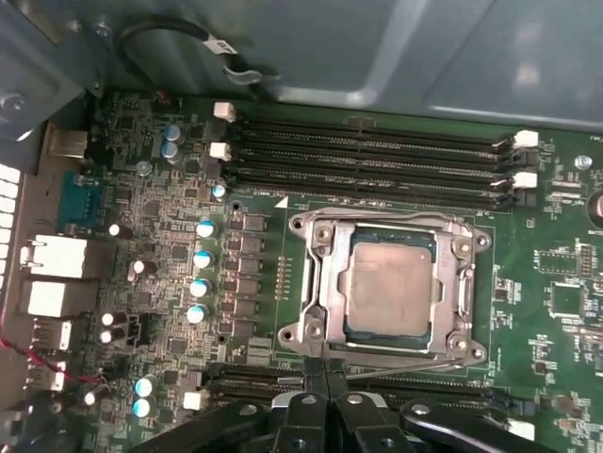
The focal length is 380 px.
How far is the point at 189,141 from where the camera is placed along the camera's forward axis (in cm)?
19.4

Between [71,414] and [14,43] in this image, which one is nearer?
[14,43]

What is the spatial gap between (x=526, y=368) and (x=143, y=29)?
22.8 cm

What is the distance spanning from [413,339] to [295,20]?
148 millimetres

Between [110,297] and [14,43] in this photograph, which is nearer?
[14,43]

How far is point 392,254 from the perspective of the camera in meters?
0.18

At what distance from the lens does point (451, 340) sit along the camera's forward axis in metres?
0.18

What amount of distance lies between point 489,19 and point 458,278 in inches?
4.38

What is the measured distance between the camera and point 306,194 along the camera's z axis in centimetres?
19.1

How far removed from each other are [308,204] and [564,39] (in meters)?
0.12

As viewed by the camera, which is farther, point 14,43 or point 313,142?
point 313,142

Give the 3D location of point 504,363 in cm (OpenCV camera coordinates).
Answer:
(10.2, 6.6, 18.4)

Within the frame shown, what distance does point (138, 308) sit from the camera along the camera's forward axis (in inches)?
7.28

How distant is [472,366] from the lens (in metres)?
0.18

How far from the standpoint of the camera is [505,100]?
17.7 centimetres

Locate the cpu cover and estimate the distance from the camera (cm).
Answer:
[329, 274], 18.1 cm

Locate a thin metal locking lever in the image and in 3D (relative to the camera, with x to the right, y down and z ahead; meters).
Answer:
[406,370], at (0.052, 0.068, 0.181)

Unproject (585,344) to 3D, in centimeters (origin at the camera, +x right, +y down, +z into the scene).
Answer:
(14.3, 5.7, 18.5)

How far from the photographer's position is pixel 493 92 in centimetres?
17.1
